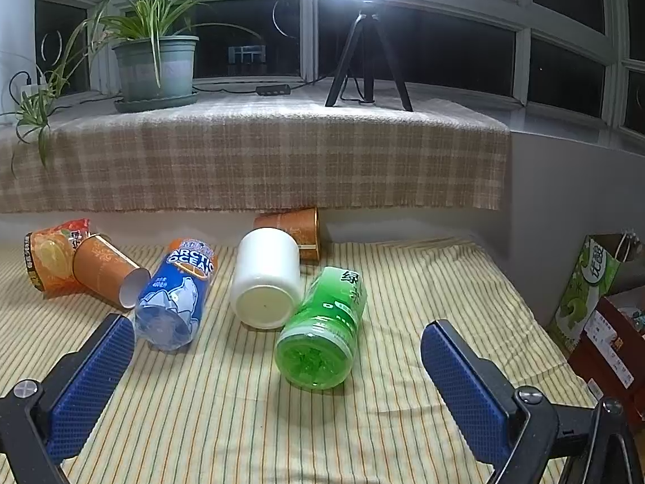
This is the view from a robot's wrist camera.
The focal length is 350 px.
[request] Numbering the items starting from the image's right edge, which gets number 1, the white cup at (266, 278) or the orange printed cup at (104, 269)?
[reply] the white cup
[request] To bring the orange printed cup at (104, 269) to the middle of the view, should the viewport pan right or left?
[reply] left
